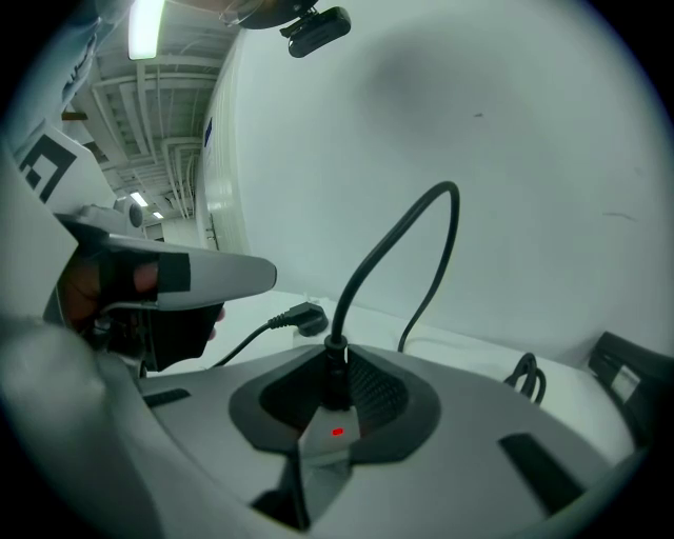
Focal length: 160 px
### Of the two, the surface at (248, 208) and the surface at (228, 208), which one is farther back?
The surface at (228, 208).

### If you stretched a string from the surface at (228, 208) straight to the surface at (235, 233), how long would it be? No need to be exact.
12 centimetres.

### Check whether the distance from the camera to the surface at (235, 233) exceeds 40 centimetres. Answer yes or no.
Yes.

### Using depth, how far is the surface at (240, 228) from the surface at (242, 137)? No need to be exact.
33 centimetres.

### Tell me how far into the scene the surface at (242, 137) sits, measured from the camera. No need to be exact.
40 centimetres.

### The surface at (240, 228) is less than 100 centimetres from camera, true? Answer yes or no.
Yes.

